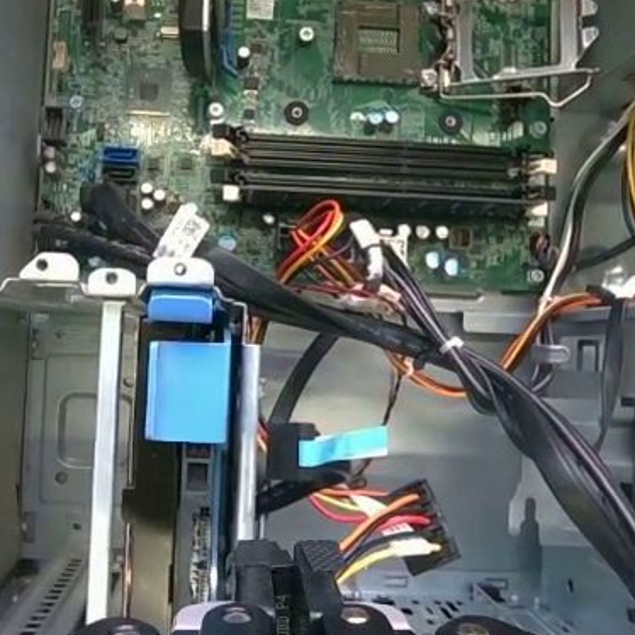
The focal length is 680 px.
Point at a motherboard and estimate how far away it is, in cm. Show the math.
Position in the image: (250, 50)
Edge pixels: (46, 80), (545, 97)
Apparent size = sqrt((545 - 46)^2 + (97 - 80)^2) = 499 px
Physical size: about 23.5 cm
Distance = focal length * physical size / apparent size = 680 * 23.5 / 499 = 32.0 cm
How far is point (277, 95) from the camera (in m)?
0.324
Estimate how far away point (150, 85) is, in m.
0.321
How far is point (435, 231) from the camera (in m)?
0.320
